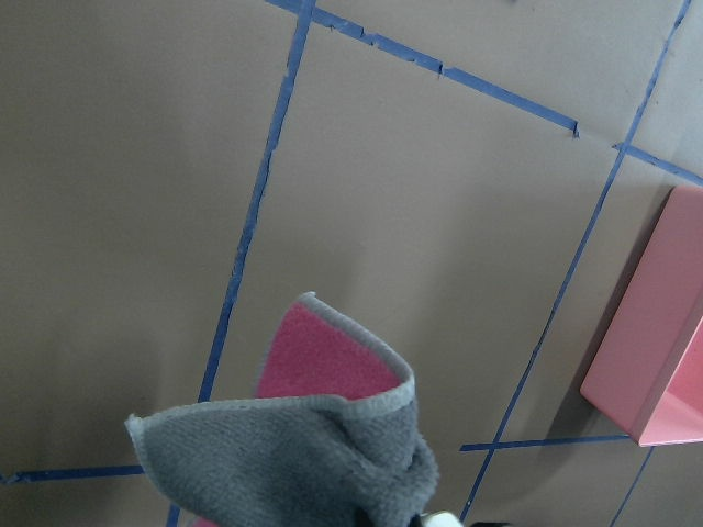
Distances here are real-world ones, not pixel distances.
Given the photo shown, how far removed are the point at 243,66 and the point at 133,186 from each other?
114 millimetres

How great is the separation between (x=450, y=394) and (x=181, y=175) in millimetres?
386

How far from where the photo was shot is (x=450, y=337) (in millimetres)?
554

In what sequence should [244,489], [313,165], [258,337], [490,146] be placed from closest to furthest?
1. [244,489]
2. [313,165]
3. [258,337]
4. [490,146]

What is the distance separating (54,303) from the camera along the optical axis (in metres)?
0.362

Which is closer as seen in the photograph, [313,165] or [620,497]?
[313,165]

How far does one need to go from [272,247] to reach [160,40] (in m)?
0.170

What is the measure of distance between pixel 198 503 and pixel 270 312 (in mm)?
261

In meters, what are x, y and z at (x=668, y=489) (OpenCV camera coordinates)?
(0.606, 0.427, 0.973)

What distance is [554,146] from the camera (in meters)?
0.518

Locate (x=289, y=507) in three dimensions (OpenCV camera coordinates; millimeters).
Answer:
(-22, 86, 183)

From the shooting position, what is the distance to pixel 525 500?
0.747 metres

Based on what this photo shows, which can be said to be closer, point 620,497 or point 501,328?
point 501,328

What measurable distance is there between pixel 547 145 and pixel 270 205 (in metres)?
0.292

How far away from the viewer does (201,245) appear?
394mm

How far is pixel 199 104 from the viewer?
14.02 inches

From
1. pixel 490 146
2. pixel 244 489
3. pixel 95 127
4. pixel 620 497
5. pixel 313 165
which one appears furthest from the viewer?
pixel 620 497

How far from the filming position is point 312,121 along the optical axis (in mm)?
397

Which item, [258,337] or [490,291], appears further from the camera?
[490,291]

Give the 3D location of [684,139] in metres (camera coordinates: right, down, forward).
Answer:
(0.398, -0.152, 0.609)

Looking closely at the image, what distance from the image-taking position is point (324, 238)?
1.444 feet

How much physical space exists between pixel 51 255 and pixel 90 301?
4.3cm

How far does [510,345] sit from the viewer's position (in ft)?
1.977
